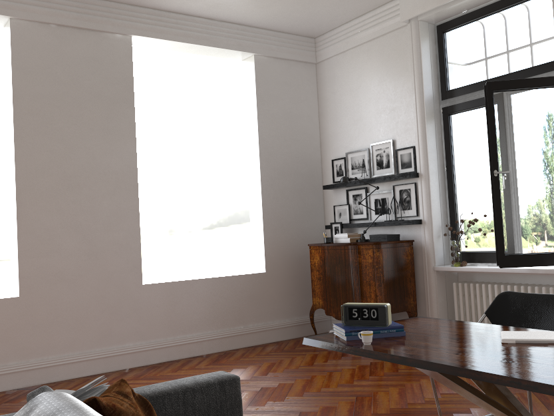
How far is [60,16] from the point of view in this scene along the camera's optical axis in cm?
610

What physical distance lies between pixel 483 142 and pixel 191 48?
140 inches

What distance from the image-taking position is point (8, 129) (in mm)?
5991

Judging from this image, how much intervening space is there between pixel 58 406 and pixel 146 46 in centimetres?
558

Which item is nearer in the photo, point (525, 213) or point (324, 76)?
point (525, 213)

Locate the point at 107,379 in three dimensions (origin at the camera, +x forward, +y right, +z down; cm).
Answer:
(585, -169, 171)

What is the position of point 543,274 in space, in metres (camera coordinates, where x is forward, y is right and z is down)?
(5.67, 2.54, 0.63)

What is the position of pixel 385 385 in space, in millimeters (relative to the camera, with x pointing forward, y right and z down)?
(5132, 939, 1534)

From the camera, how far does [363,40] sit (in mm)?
7297

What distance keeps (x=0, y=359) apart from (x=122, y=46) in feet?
11.4

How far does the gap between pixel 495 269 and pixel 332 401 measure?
2258mm

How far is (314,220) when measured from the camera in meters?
7.92

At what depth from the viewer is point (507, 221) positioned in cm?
553

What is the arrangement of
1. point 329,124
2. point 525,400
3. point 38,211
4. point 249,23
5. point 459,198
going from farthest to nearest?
point 329,124, point 249,23, point 459,198, point 38,211, point 525,400

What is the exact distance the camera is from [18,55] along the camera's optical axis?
588cm

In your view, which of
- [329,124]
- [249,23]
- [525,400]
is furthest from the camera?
[329,124]

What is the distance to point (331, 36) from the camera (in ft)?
25.5

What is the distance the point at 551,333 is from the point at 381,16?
16.1 ft

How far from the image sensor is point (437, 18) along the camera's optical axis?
6591mm

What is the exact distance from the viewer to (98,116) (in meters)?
6.31

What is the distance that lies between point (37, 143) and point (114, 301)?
5.97ft

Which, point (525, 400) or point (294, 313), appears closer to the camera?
point (525, 400)

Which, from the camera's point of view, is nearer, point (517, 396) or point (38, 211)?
point (517, 396)
